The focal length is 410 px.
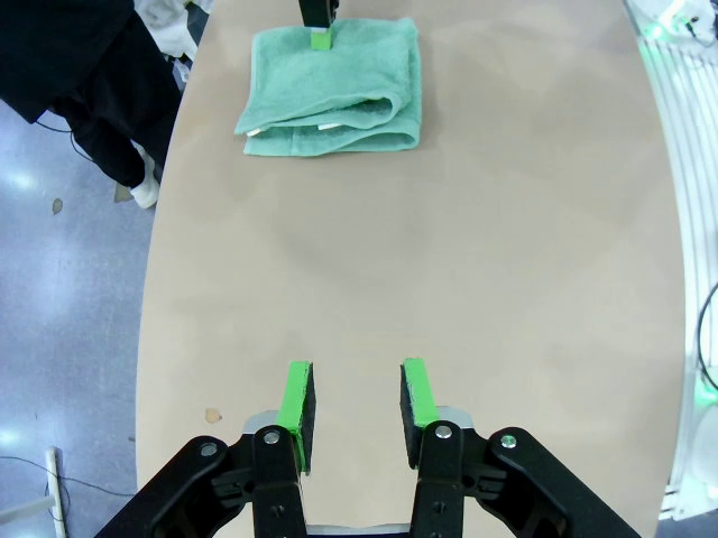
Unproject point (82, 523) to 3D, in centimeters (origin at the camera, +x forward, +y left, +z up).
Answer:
(129.2, 125.2, -112.6)

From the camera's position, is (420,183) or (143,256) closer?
(420,183)

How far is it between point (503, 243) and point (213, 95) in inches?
14.88

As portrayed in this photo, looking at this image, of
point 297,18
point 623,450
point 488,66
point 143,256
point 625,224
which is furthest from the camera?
point 143,256

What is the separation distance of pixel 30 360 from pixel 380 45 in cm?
197.4

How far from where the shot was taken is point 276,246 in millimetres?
405

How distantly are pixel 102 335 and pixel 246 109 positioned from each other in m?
1.384

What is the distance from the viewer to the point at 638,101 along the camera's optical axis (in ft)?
1.244

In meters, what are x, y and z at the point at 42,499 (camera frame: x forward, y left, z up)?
(1.224, 1.423, -1.005)

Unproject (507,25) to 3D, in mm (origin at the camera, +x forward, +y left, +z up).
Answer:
(414, -186, 312)

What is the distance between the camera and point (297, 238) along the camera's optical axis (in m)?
0.403

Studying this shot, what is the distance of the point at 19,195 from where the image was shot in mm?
1599

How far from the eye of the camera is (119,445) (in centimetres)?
131.9

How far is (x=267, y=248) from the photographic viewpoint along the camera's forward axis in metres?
0.406

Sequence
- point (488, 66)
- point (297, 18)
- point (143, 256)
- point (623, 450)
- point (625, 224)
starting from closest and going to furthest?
point (623, 450), point (625, 224), point (488, 66), point (297, 18), point (143, 256)

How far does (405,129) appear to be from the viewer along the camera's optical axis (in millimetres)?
389

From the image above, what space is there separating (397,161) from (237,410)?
30.1cm

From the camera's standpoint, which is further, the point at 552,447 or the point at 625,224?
the point at 625,224

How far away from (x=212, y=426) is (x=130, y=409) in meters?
1.243

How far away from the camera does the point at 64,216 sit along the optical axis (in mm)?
1513

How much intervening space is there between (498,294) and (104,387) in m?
1.568

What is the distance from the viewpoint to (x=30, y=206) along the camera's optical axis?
156.8cm
